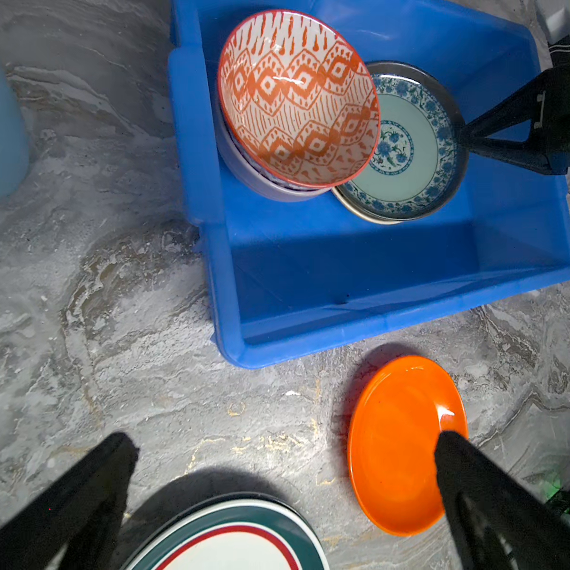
> Which direction, right or left, gets the orange plate seen at (x=395, y=444) over to the orange-patterned bowl seen at (x=297, y=99)?
left
> With the gripper held still, would the green-rimmed white plate seen at (x=232, y=543) need to move right to line up with it? True or false?
true
> Direction in the image for moving the orange plate seen at (x=395, y=444) to the green-rimmed white plate seen at (x=232, y=543)? Answer up or down.
down
> Taking the orange-patterned bowl seen at (x=297, y=99) as the starting point, is the green-rimmed white plate seen at (x=232, y=543) up or down in the frame?
down
